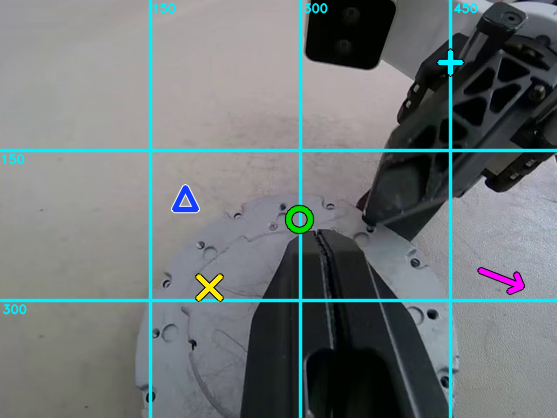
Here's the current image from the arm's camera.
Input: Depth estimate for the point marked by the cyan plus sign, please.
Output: about 12.6 cm
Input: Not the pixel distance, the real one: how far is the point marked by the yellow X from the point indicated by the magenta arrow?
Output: about 15.9 cm
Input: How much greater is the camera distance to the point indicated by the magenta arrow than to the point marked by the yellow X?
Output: about 6.4 cm
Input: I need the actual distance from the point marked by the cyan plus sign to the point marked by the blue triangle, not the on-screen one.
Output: about 13.9 cm
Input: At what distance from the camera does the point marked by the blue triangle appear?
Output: about 18.7 cm
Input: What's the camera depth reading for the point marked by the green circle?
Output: about 12.1 cm
